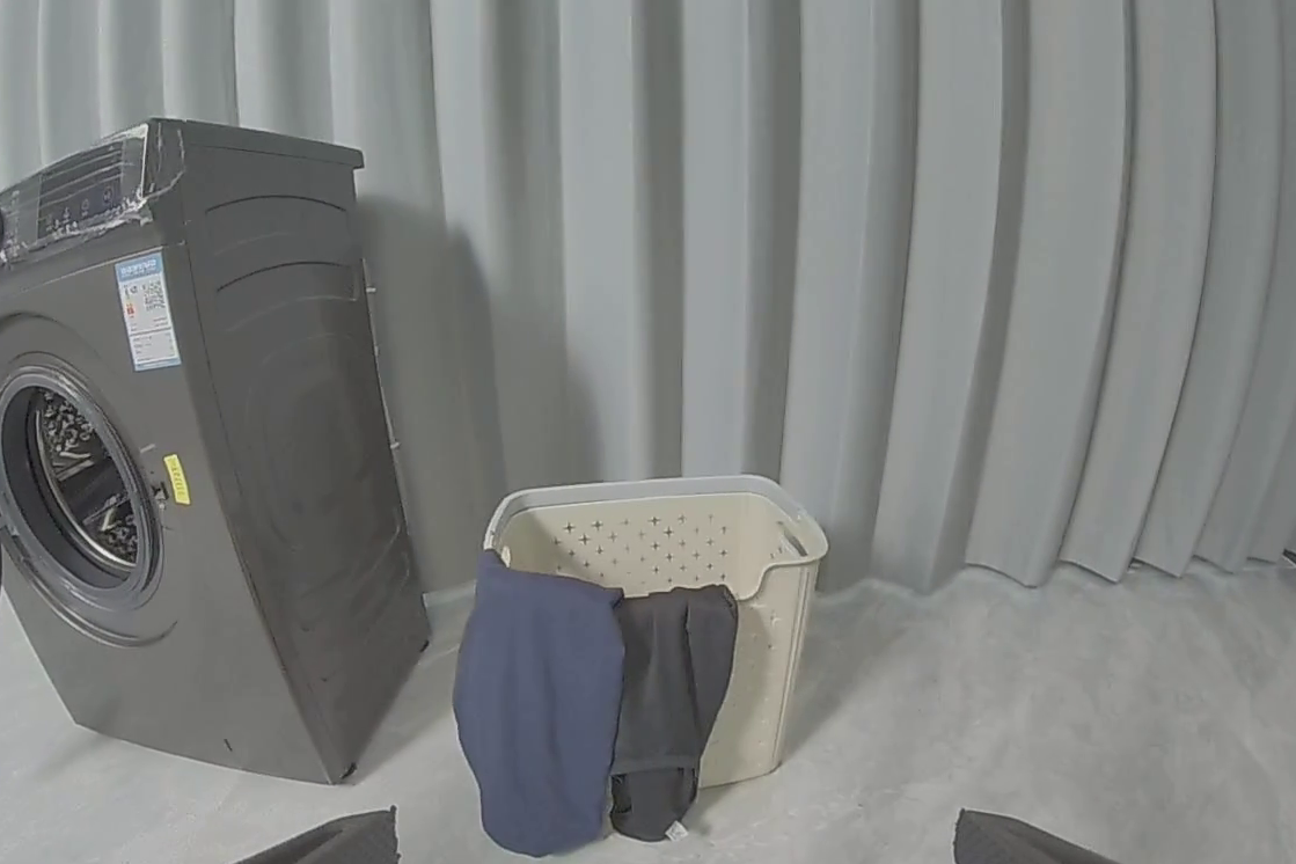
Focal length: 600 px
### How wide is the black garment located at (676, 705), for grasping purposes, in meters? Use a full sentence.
The breadth of the black garment located at (676, 705) is about 0.110 meters.

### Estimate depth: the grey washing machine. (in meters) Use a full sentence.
The distance between the lens and the grey washing machine is 0.564 meters.

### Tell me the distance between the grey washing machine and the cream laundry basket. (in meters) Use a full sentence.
The estimated distance from the cream laundry basket to the grey washing machine is 0.633 meters.

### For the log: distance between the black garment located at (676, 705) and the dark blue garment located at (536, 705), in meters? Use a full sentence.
The black garment located at (676, 705) and the dark blue garment located at (536, 705) are 0.146 meters apart.

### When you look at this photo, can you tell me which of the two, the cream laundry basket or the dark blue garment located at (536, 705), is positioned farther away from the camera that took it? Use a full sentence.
Between the dark blue garment located at (536, 705) and the cream laundry basket, the one that lies farther from the camera is the cream laundry basket.

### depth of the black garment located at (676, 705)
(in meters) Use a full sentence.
The black garment located at (676, 705) is at a depth of 0.619 meters.

